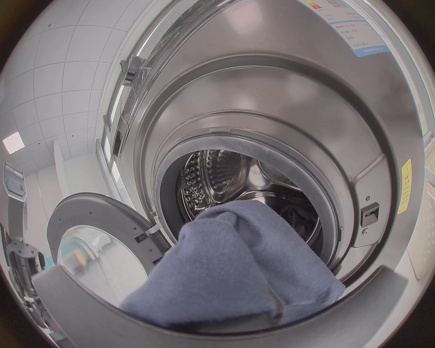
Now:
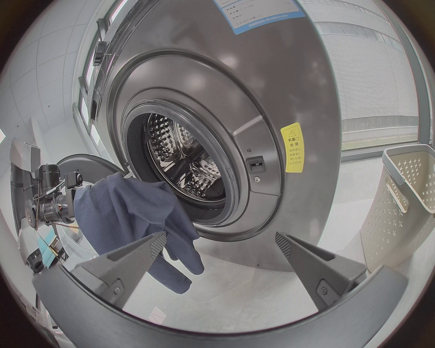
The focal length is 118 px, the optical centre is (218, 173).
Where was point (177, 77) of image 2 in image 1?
[271, 97]
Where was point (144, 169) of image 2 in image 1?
[176, 223]
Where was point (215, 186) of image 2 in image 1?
hidden
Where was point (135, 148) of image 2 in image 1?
[168, 196]
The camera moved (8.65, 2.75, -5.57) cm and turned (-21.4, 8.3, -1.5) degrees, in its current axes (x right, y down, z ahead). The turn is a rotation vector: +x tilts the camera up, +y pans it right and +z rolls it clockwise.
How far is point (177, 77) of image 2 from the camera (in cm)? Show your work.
In image 1: (271, 97)
Lens distortion: too large to triangulate
Depth by eye ≈ 11.5 cm
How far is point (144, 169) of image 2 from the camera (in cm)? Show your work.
In image 1: (176, 223)
Lens distortion: too large to triangulate
Depth by eye ≈ 32.6 cm
